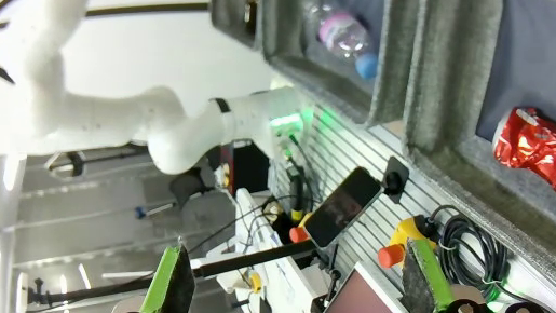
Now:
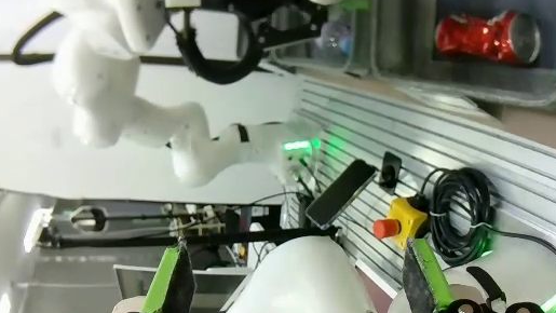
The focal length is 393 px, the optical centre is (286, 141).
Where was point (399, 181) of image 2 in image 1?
[406, 193]
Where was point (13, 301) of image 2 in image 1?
[2, 248]
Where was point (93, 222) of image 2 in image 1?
[71, 167]
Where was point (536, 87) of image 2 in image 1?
out of view
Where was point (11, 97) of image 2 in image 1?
out of view
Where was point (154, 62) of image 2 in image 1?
[118, 12]
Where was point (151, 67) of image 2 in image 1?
[115, 18]
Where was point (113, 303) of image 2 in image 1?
[100, 234]
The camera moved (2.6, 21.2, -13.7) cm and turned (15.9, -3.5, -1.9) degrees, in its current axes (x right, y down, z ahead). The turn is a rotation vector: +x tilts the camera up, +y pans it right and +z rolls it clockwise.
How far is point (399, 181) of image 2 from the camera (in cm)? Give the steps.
Match in image 1: (406, 193)
Lens distortion: small
With the camera's turn undone = (406, 193) rotated by (-15.9, 3.5, 1.9) degrees = (440, 319)
Shift in y = 319 - 181 = 138 px
Pixels from centre = 319 - 141 = 178 px
Depth = (focal length × move down - pixels from centre × move ahead) / shift = (393 × 21.2 - 178 × (-13.7)) / 138 = (8331.6 - (-2438.6)) / 138 = 10770.2 / 138 = 78.0 cm
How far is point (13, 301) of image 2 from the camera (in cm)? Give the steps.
Match in image 1: (2, 248)
Lens distortion: too large to triangulate
Depth ≈ 286.0 cm
